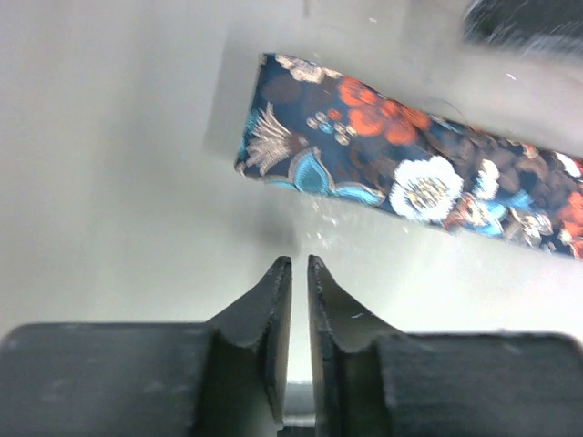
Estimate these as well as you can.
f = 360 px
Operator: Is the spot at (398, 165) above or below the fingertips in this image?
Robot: above
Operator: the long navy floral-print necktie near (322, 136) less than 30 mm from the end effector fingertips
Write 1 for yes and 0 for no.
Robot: 0
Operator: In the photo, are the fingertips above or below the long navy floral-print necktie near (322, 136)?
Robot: below
